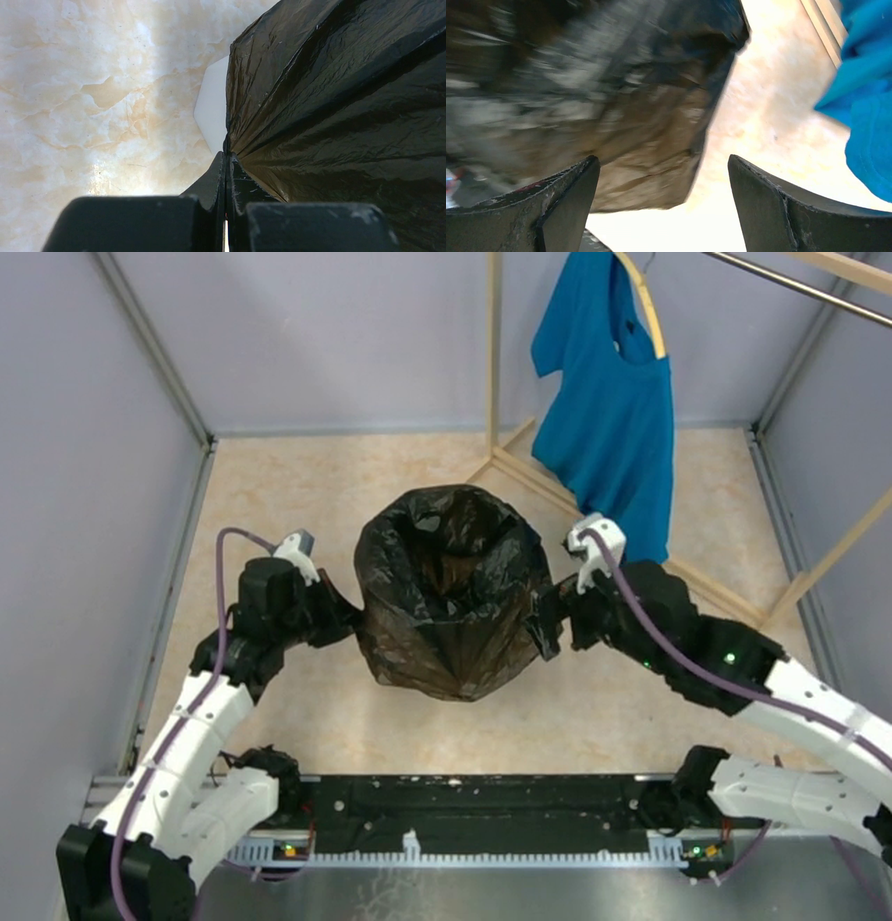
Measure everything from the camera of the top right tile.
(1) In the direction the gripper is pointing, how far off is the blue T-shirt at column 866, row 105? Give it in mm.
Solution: 67mm.
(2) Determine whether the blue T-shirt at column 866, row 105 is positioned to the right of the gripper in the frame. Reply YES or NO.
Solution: YES.
